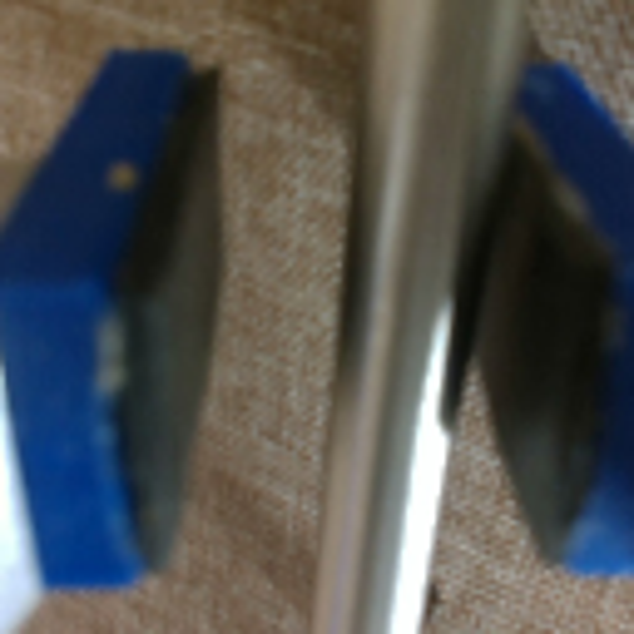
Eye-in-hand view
Going by depth from the camera, is pixel <334, 136> the nearer one relative to pixel <230, 433>? Write 1 for yes and 0 for no.
1
How far away from the viewer does pixel <329, 156> sit (mm)? Leave out the unit.
254
which is nearer, pixel <289, 502> or pixel <230, 131>
pixel <230, 131>
How far is pixel <274, 52> from where the picture was taken (mm)? Leave out the unit.
251
So how far away from us is pixel <225, 329> in this picture (mm)? Leave out the unit.
302
